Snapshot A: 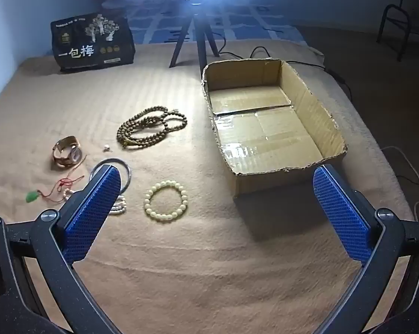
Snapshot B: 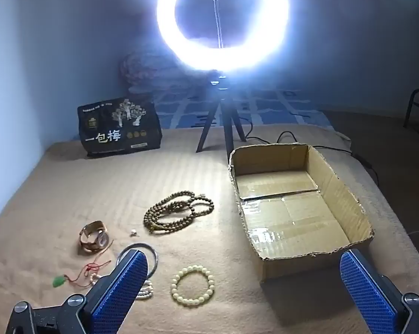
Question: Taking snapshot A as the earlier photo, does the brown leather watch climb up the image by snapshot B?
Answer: no

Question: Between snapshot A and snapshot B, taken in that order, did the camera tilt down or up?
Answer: up

